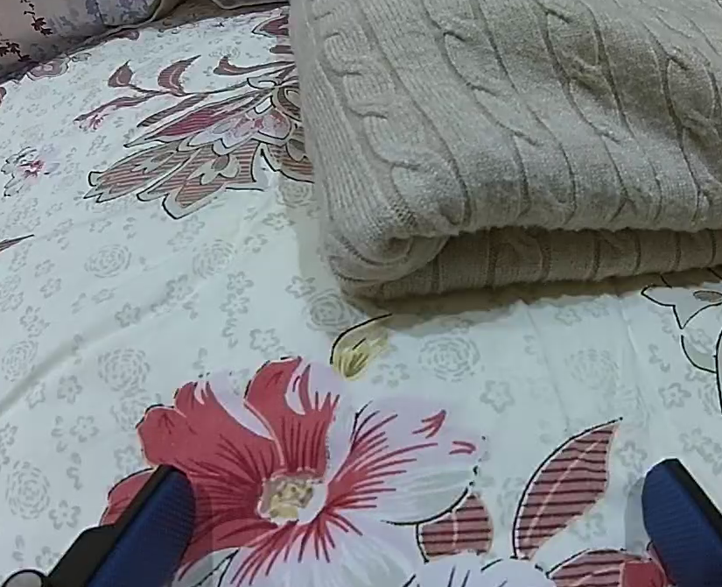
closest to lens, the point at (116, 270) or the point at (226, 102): the point at (116, 270)
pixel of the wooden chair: not found
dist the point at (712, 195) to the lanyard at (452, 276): not in view
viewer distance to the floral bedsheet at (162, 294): 5.9 in
